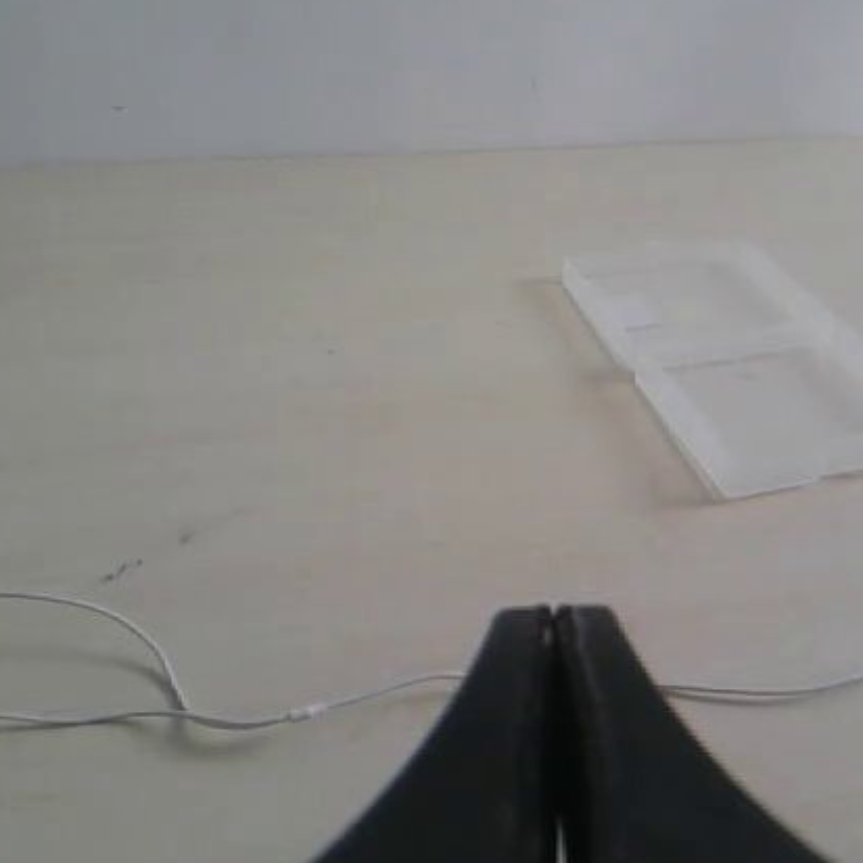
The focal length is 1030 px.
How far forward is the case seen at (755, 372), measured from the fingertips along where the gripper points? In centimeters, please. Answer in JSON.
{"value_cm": 36}

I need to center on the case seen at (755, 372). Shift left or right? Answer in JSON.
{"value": "right"}

